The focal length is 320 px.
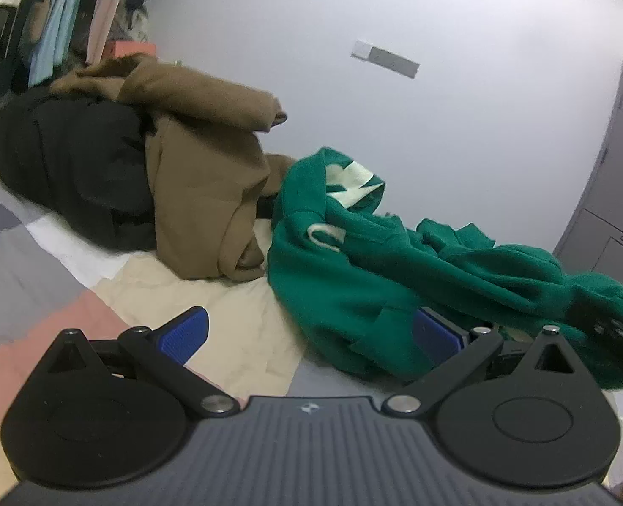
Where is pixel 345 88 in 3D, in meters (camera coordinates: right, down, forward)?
(0.181, -0.887, 1.544)

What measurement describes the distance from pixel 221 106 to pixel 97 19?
127.2cm

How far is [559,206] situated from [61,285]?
7.298 feet

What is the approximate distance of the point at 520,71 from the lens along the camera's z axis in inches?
50.11

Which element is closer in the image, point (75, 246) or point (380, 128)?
point (75, 246)

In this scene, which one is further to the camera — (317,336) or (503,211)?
(503,211)

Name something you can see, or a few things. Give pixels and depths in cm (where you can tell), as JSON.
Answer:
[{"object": "switch plate", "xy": [386, 57], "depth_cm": 143.0}, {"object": "brown sweatshirt", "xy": [202, 191], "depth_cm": 41.7}, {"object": "black garment", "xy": [66, 169], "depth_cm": 32.6}, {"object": "crumpled green hoodie", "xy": [354, 267]}, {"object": "grey door", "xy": [616, 191]}, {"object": "pale wall", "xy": [438, 140], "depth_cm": 155.1}]

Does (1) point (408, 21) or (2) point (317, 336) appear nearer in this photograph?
(2) point (317, 336)

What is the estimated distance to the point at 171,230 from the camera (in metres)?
0.38

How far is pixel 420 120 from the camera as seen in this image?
1530 mm

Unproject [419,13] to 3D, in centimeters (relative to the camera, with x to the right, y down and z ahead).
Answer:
(59.1, -129.5, 127.9)

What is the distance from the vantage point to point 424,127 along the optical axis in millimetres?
1544

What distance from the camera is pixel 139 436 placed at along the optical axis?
4.7 centimetres

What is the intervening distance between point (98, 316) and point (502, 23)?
6.836 feet

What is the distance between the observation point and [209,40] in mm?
1545

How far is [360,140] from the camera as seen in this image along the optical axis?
5.394ft

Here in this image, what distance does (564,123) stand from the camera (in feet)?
4.30

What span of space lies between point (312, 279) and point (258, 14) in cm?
179.5
